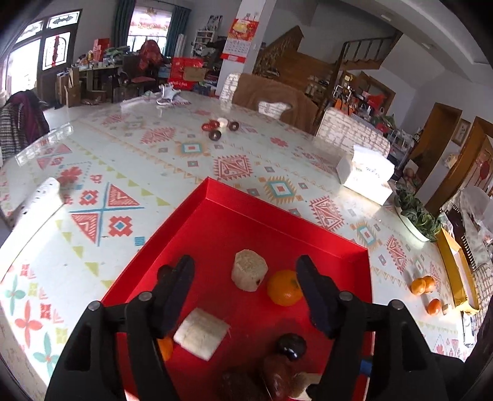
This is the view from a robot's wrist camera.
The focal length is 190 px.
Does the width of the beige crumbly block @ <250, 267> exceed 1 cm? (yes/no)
yes
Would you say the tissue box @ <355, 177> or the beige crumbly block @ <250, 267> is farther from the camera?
the tissue box
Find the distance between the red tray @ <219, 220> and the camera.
~22.8 cm
